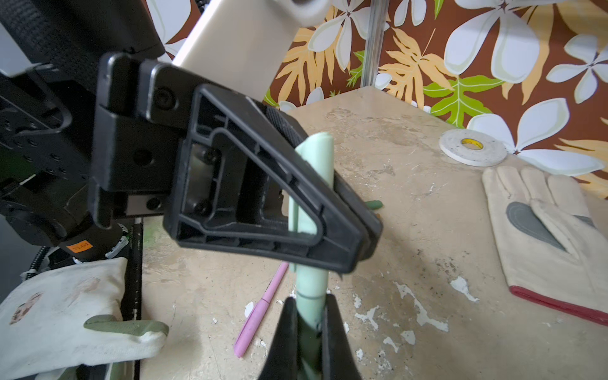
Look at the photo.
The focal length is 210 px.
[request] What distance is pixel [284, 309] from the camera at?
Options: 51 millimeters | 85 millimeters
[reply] 85 millimeters
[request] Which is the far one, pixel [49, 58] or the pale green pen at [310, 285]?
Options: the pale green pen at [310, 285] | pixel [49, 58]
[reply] pixel [49, 58]
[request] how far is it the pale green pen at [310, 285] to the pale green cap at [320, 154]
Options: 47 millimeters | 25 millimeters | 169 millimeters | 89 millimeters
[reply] 47 millimeters
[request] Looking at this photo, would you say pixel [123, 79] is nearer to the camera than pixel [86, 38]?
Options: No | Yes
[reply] Yes
